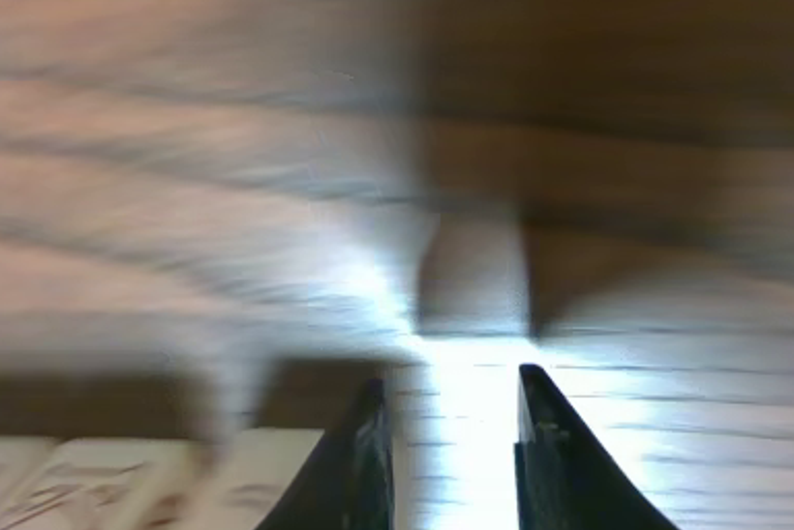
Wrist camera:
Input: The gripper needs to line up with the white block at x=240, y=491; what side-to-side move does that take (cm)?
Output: Best guess: 3.2 centimeters to the left.
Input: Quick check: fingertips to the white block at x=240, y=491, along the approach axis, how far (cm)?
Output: Close to 0.8 centimeters.
